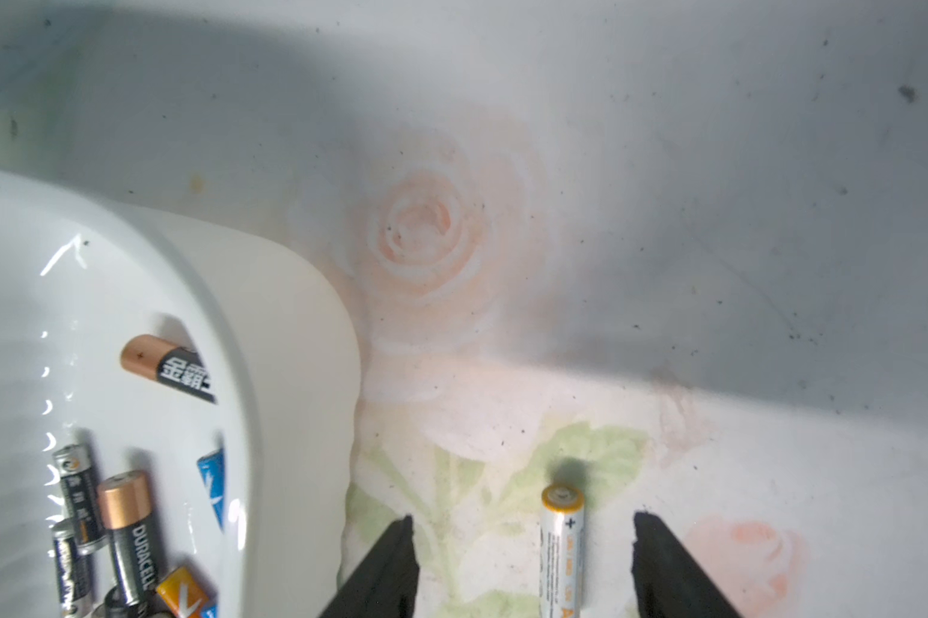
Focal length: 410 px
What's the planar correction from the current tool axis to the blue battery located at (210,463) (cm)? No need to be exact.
In the gripper's frame, pointing the fingers straight at the blue battery located at (210,463) calls for a shift of 12 cm left and 3 cm down.
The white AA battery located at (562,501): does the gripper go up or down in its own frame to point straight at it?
For pointing at the white AA battery located at (562,501), the required vertical shift in gripper coordinates is down.
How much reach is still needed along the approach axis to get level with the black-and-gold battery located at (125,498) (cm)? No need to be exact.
Approximately 5 cm.
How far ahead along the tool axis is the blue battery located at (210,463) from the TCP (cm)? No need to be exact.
Roughly 5 cm ahead of the tips.
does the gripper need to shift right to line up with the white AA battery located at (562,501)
yes
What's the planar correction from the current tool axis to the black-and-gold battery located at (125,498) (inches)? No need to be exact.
Move the gripper 6 in left and 2 in down.
